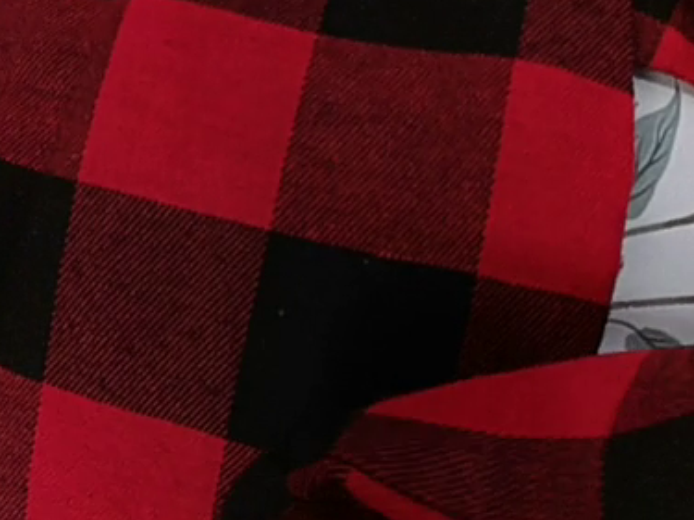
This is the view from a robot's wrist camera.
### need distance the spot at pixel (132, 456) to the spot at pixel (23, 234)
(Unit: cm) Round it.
roughly 5 cm

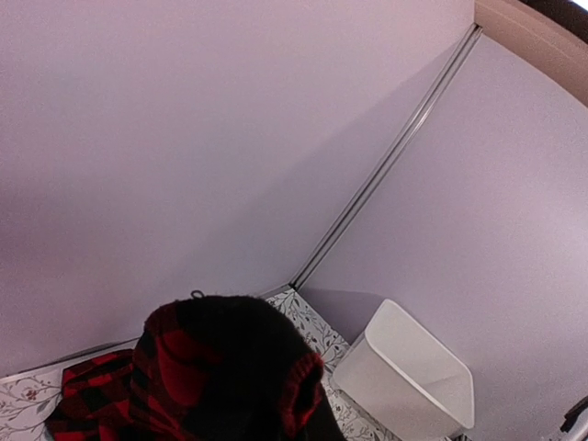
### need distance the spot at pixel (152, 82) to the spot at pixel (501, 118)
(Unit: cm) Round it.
roughly 80 cm

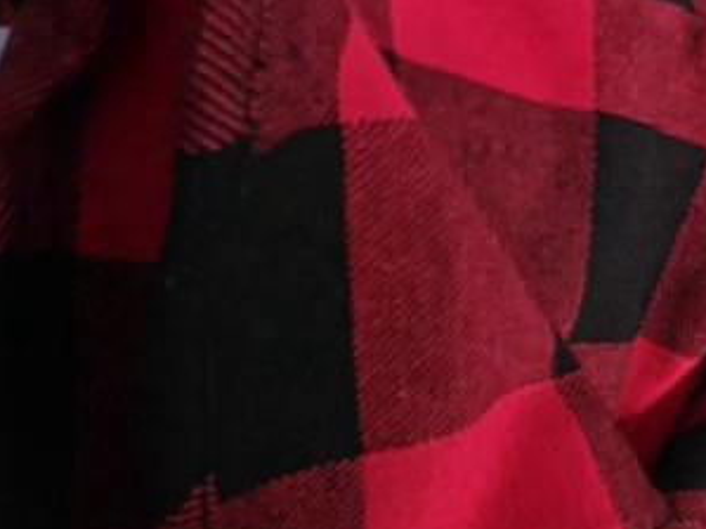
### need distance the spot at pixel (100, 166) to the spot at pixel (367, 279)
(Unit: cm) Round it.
roughly 3 cm

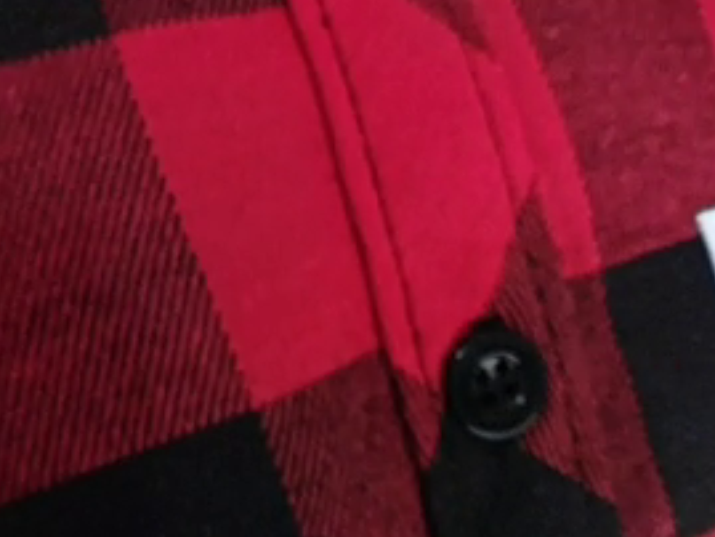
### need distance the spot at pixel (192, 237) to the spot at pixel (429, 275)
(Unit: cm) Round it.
roughly 3 cm

